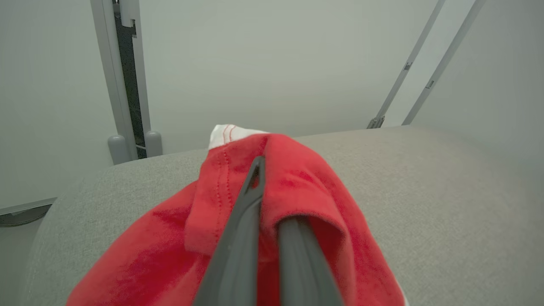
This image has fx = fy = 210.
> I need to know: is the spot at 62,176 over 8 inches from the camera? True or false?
true
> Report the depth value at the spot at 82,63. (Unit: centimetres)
37.8
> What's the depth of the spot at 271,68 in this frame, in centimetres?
59.5
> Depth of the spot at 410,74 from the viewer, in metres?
0.916
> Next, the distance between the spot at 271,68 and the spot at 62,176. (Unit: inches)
23.6
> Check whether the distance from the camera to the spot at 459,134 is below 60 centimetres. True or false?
false
